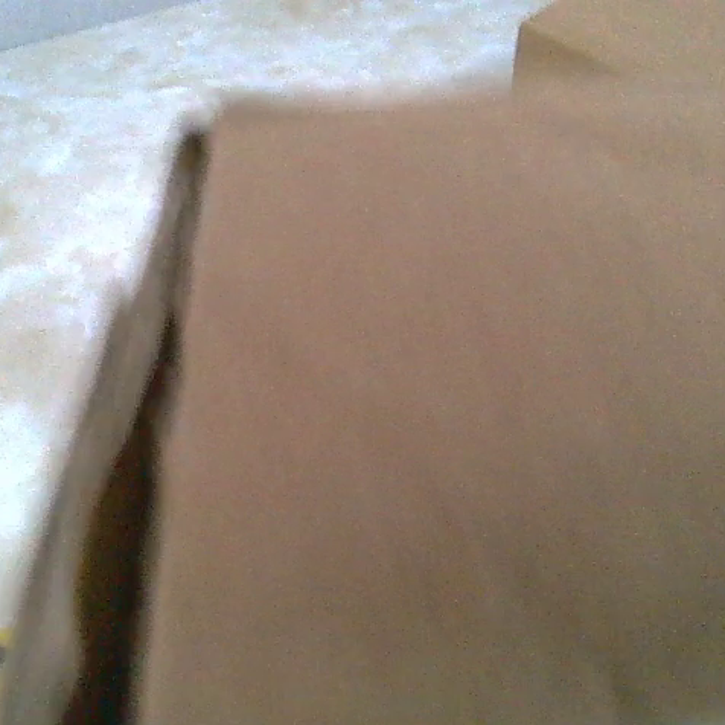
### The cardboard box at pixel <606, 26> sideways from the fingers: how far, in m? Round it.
0.10 metres to the right to line up with the cardboard box at pixel <606, 26>.

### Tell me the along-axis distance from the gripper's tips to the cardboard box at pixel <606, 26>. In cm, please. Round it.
17 centimetres more.

